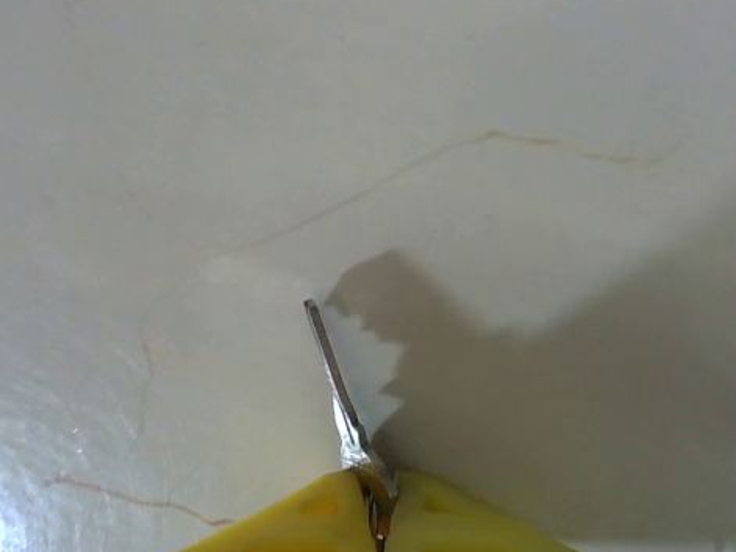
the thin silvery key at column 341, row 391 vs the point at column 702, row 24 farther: thin silvery key at column 341, row 391
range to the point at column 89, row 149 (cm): 9.3
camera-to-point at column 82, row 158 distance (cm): 9.4
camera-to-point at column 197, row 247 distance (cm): 9.2
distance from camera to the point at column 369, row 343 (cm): 8.8
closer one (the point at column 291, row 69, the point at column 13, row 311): point at column 291, row 69
